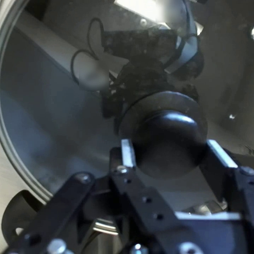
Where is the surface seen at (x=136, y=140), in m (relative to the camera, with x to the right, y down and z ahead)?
(0.005, 0.009, 0.160)

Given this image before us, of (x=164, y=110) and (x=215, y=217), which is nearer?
(x=215, y=217)

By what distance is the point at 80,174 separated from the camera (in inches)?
4.63

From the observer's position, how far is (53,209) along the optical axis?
9.7 cm

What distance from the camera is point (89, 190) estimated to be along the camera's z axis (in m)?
0.110

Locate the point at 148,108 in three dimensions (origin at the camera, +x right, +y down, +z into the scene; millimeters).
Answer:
(13, -12, 164)

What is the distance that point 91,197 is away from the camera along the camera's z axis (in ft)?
0.363

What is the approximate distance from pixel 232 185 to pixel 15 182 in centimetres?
32.6

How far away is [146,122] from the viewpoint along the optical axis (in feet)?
0.512

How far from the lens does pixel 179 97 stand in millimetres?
167

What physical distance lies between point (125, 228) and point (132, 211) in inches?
0.69

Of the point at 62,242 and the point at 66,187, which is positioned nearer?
the point at 62,242

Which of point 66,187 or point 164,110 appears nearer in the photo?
point 66,187

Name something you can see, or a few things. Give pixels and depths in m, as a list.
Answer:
- knob [169, 132]: 0.153 m

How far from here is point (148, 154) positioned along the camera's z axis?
15.8 cm

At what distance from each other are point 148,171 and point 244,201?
0.070 m

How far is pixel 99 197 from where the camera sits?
114 mm

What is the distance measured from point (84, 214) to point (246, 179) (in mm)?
75
